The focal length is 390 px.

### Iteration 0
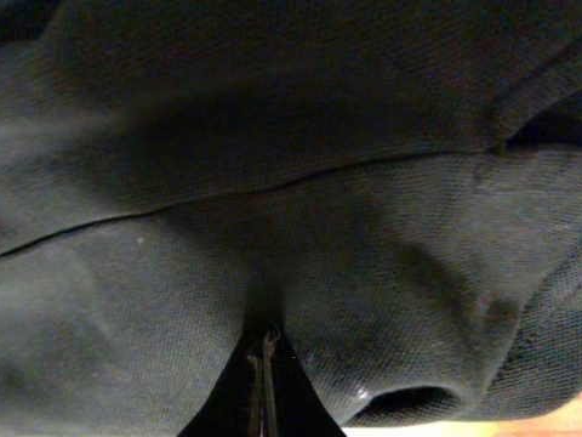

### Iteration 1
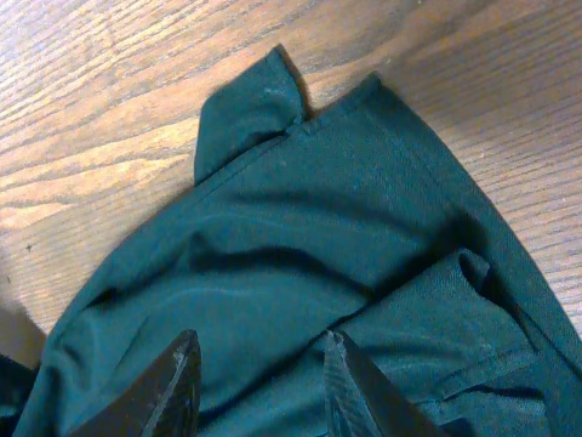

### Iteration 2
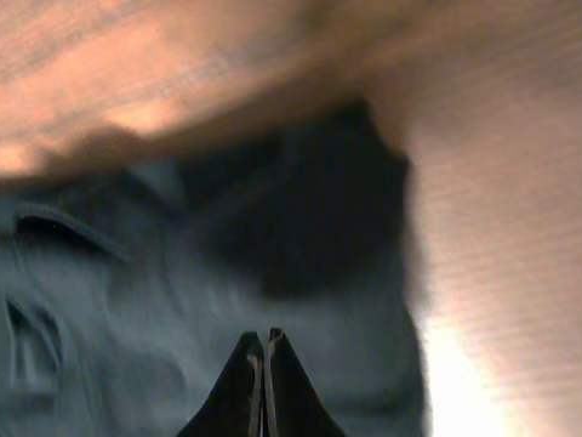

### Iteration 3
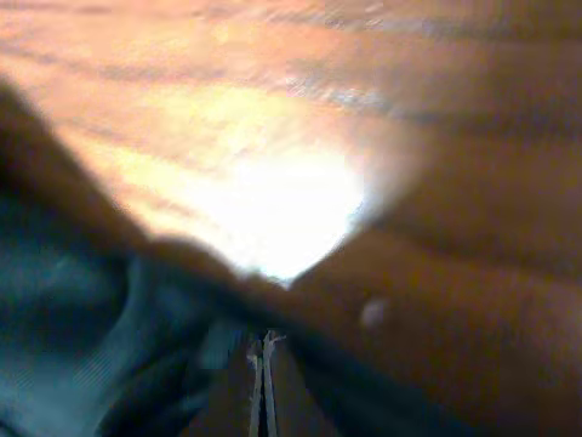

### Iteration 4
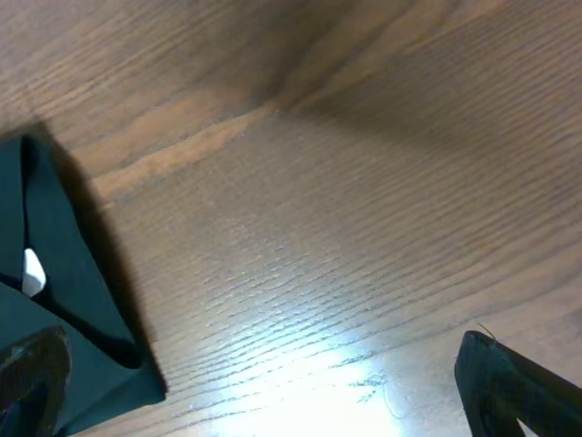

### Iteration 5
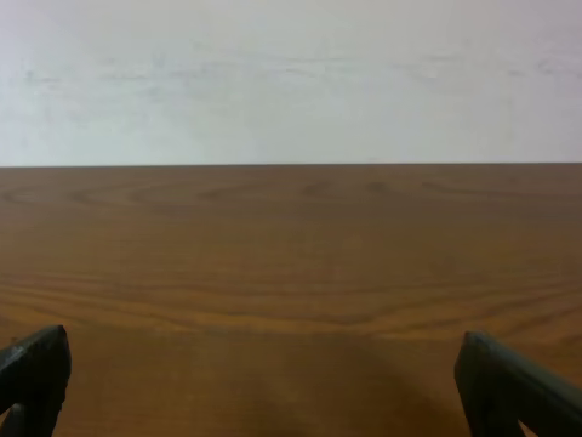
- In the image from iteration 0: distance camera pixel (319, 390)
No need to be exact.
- Close to 10 cm.
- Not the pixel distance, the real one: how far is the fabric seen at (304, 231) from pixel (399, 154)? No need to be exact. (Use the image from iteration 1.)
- Somewhere around 7 cm.
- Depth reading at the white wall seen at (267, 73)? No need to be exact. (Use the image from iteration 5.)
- Its depth is about 54 cm.
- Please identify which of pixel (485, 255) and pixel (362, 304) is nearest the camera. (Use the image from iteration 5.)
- Pixel (362, 304) sits closer.
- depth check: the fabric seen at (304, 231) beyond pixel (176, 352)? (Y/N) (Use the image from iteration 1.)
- Y
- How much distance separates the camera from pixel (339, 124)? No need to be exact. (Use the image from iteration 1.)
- About 21 cm from the camera.
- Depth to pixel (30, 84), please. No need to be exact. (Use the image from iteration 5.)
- Maybe 56 cm.
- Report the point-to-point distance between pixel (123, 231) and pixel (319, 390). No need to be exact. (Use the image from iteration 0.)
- Best guess: 6 cm.
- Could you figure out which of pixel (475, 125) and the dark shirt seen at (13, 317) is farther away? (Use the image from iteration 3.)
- The more distant is the dark shirt seen at (13, 317).
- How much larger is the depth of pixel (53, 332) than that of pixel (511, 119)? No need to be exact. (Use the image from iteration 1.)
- Around 9 cm deeper.
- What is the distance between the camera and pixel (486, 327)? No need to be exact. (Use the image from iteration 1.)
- Pixel (486, 327) sits about 20 cm away.
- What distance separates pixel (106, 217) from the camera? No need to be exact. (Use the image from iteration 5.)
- Roughly 48 cm from the viewpoint.
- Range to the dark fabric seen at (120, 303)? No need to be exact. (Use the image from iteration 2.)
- Its depth is about 16 cm.
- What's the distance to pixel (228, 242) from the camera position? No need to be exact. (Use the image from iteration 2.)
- 15 cm or so.
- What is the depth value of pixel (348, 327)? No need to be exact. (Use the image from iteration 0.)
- 9 cm, roughly.
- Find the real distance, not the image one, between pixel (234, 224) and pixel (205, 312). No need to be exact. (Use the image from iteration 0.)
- Just about 2 cm.
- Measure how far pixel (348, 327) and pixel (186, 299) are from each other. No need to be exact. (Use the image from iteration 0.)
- ~4 cm
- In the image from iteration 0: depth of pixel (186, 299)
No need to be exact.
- Close to 9 cm.
